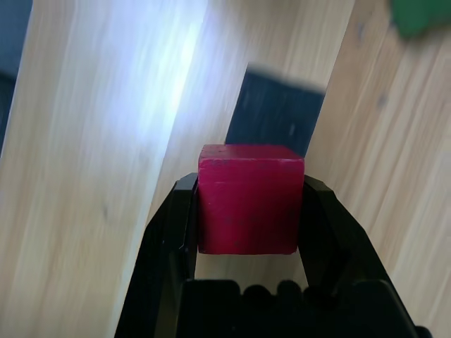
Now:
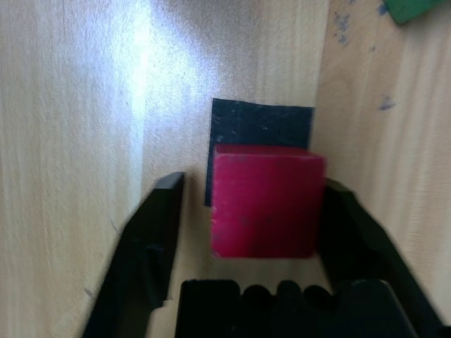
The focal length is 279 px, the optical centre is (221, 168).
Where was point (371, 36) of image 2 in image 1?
[379, 44]
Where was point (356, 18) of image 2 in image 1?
[370, 27]
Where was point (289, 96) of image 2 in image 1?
[307, 78]
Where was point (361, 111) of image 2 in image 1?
[362, 102]
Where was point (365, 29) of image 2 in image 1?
[375, 37]
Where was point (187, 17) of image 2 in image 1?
out of view
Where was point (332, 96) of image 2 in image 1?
[341, 85]
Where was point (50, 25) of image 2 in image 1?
out of view
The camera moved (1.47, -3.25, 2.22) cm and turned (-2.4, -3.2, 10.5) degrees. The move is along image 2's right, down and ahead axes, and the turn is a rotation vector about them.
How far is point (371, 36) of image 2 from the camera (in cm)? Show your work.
In image 1: (379, 44)
Lens distortion: small
Corrected for the turn = (379, 44) rotated by (2.4, 3.2, -10.5) degrees = (376, -4)
Shift in y = -4 − 36 = -40 px
Pixels from centre = -4 − 168 = -172 px
Depth = (focal length × move down − pixels from centre × move ahead) ÷ shift = (279 × (-3.25) − (-172) × 2.22) ÷ (-40) = (-906.75 − (-381.84)) ÷ (-40) = -524.91 ÷ (-40) = 13.1 cm
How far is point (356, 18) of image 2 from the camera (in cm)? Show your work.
In image 1: (370, 27)
Lens distortion: small
Corrected for the turn = (370, 27) rotated by (2.4, 3.2, -10.5) degrees = (363, -20)
Shift in y = -20 − 18 = -38 px
Pixels from centre = -20 − 168 = -188 px
Depth = (focal length × move down − pixels from centre × move ahead) ÷ shift = (279 × (-3.25) − (-188) × 2.22) ÷ (-38) = (-906.75 − (-417.36)) ÷ (-38) = -489.39 ÷ (-38) = 12.9 cm
